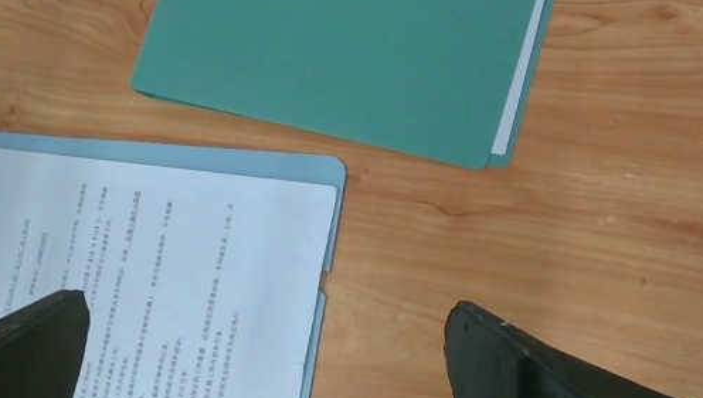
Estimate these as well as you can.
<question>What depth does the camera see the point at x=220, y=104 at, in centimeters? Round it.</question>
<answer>38</answer>
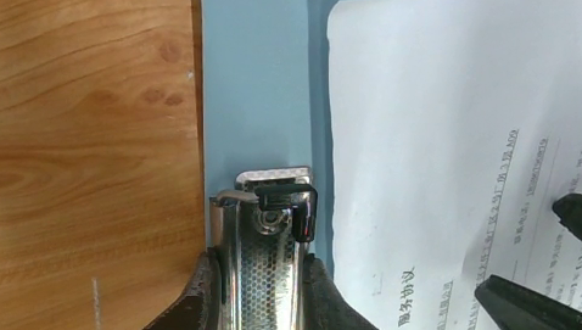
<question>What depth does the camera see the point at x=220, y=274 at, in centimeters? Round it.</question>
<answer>14</answer>
